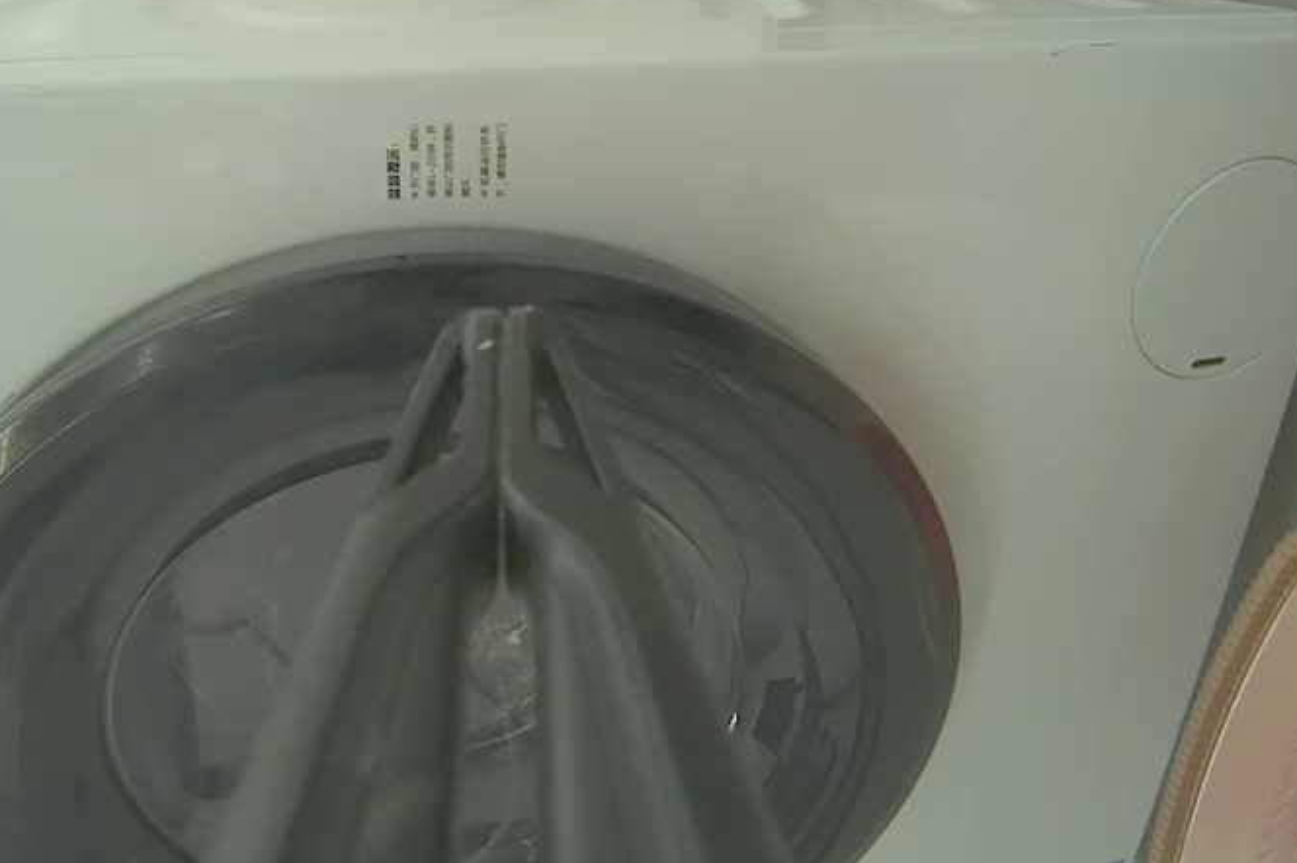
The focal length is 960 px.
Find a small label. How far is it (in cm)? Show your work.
Location: (452, 155)
Edges: (383, 160), (510, 160)
Apparent size = 510 - 383 = 127 px
Actual size: about 5.0 cm
Distance from the camera = focal length * actual size / apparent size = 960 * 5.0 / 127 = 37.8 cm
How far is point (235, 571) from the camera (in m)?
0.451
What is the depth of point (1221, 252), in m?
0.451
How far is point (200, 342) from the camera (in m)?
0.371
